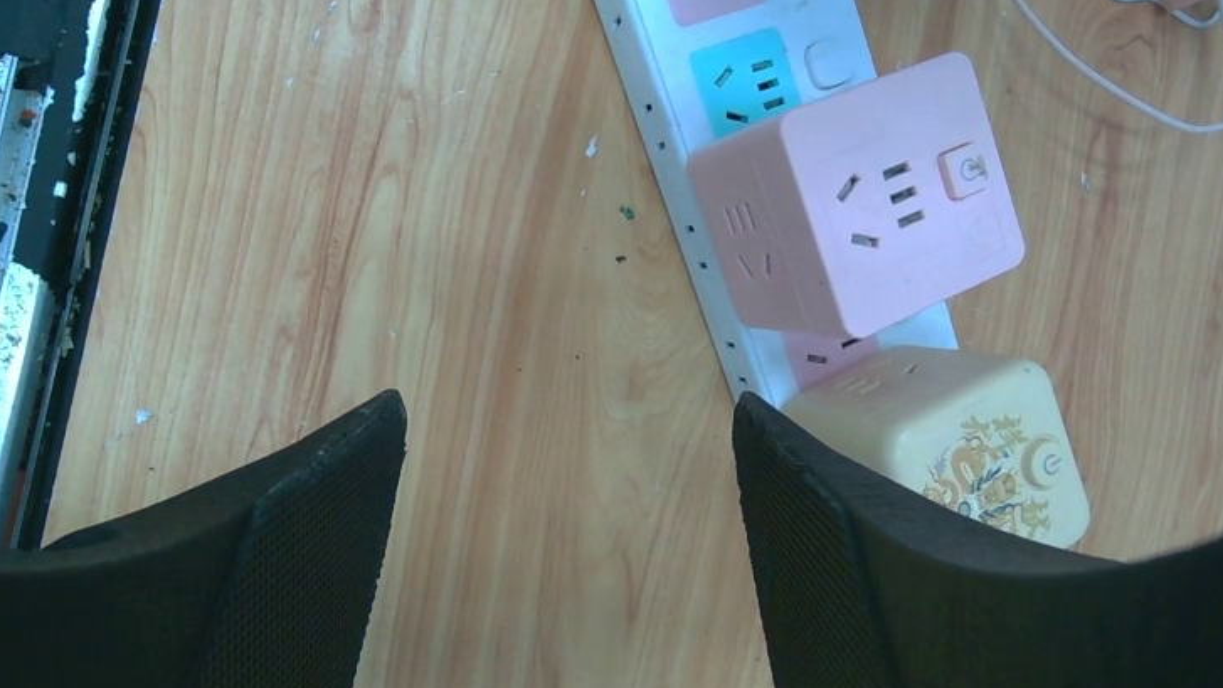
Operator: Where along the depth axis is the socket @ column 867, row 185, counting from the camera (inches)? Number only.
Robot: 7.0
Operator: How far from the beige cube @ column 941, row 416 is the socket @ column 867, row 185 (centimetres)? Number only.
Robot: 6.3
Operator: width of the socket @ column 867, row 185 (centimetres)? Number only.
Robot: 7.8
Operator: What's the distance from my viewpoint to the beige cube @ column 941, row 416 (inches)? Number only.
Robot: 7.3
